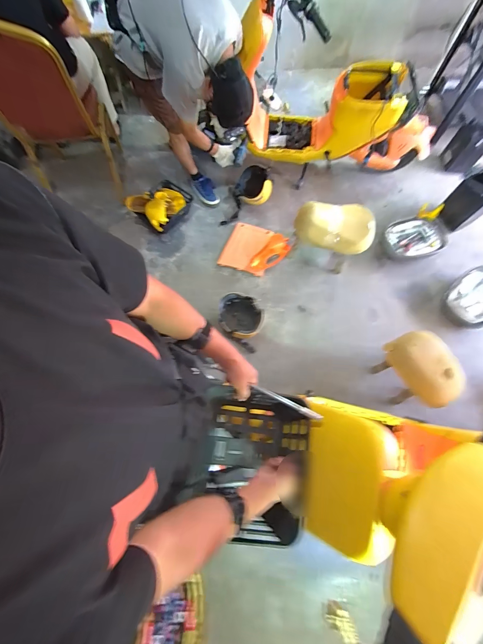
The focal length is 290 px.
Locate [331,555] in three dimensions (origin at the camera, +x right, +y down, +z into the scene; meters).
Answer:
(0.399, 1.037, 1.291)

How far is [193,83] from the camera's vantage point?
114.4cm

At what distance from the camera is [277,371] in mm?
1553

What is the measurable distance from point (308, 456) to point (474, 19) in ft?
8.751

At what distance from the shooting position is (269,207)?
1906mm

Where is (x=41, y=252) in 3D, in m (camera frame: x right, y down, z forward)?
(-0.173, -0.060, 0.251)

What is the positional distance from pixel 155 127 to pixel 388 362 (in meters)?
2.186

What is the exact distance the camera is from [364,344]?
5.282 ft

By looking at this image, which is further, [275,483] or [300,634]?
[300,634]

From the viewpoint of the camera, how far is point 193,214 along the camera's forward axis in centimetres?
183.4

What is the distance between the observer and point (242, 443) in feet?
2.513

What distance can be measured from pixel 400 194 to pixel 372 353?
124.6cm

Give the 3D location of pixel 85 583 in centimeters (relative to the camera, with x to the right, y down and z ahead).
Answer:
(-11.9, 19.9, 22.1)

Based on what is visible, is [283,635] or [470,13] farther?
[470,13]

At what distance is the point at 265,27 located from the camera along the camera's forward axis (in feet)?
4.067

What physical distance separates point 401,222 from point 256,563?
197.4cm

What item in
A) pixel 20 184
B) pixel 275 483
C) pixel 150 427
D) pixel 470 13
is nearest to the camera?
pixel 20 184

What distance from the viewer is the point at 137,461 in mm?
303

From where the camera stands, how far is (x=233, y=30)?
43.77 inches

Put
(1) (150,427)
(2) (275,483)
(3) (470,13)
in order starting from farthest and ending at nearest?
(3) (470,13) → (2) (275,483) → (1) (150,427)

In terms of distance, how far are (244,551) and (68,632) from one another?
1.465 m

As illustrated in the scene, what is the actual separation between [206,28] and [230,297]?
3.492 ft

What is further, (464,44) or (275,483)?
(464,44)
